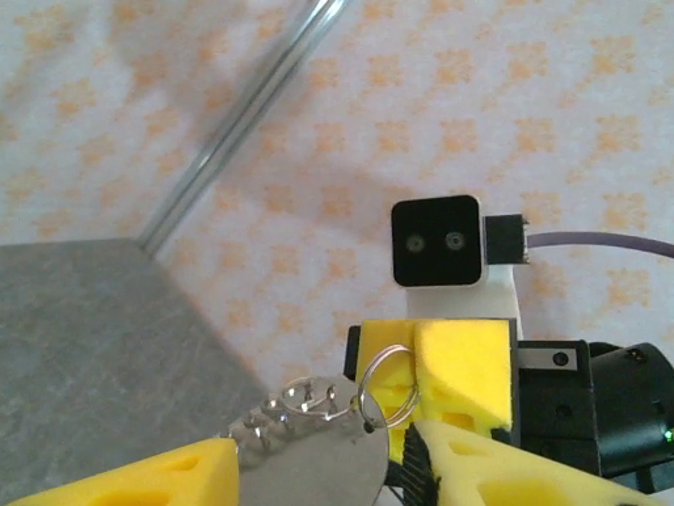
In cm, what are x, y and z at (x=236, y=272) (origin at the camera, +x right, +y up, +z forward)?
(-16.5, -3.1, 84.2)

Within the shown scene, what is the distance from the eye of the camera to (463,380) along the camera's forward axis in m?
0.150

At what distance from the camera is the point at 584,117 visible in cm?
65.6

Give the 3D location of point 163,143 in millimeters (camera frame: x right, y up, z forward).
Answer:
(-251, 158, 734)

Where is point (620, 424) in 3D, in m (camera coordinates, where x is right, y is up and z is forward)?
(0.136, -0.082, 0.251)

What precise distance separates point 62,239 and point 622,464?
0.715 meters

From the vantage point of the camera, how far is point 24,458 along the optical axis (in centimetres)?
45.3

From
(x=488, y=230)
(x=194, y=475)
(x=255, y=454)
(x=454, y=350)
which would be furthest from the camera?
(x=488, y=230)

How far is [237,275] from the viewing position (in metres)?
0.842

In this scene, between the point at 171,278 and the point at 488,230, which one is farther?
the point at 171,278

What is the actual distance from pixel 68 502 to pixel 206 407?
64.4 cm

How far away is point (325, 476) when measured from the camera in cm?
13.1

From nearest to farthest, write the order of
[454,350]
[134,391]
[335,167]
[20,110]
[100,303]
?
[454,350] < [20,110] < [134,391] < [100,303] < [335,167]

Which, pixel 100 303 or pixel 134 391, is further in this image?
pixel 100 303

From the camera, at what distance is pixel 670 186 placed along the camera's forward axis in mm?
627

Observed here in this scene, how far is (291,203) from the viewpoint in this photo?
80.4 centimetres

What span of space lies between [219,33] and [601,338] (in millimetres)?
622

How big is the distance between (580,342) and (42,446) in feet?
1.585

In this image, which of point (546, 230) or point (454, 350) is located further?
point (546, 230)

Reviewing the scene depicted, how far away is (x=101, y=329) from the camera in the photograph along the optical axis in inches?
25.34

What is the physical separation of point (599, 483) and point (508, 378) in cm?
9.0

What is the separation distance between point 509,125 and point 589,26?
14.6 cm

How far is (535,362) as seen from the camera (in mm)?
220
